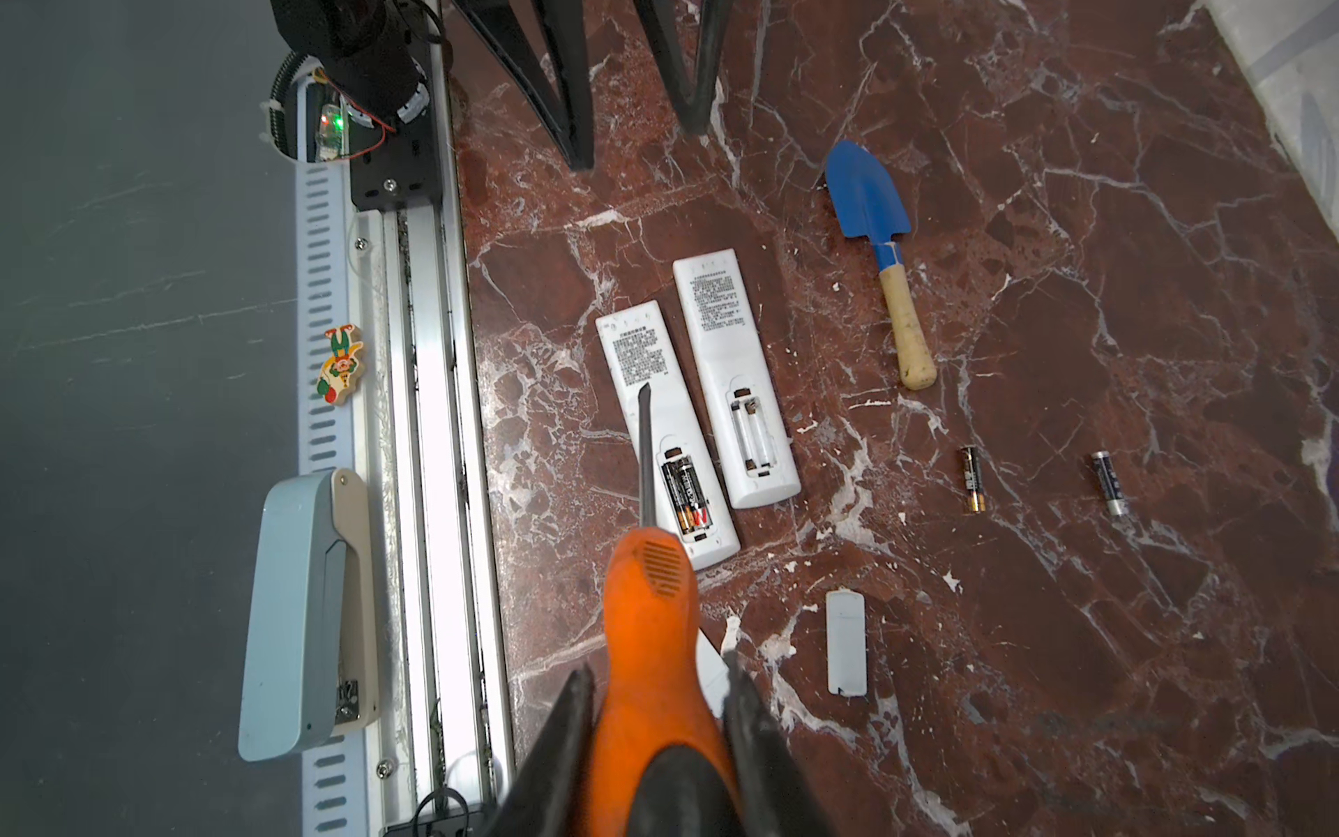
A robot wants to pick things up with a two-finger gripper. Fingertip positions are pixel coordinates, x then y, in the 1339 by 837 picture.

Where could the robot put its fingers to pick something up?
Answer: [[246, 608], [380, 589]]

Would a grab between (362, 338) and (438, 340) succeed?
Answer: No

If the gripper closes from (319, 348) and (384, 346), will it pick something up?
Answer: Yes

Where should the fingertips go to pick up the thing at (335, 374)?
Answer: [[316, 368], [381, 368]]

